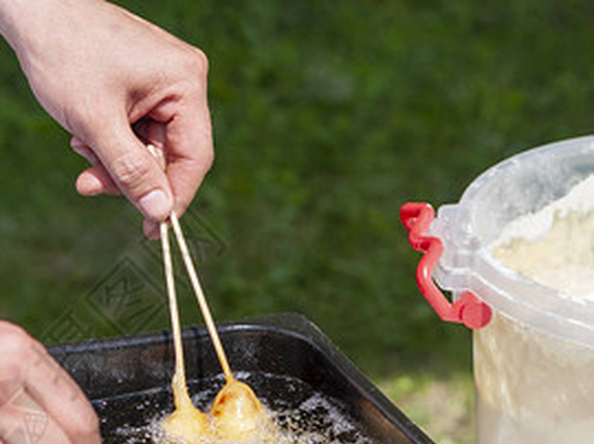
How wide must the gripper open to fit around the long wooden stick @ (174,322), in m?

About 0.004 m.

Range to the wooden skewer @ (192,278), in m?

I'd estimate 1.162 m.

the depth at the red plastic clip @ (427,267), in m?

It's about 1.138 m away.

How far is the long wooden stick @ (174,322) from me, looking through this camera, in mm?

Depth: 1124 mm.

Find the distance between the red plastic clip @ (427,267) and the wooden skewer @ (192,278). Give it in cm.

It's about 13.8 cm.

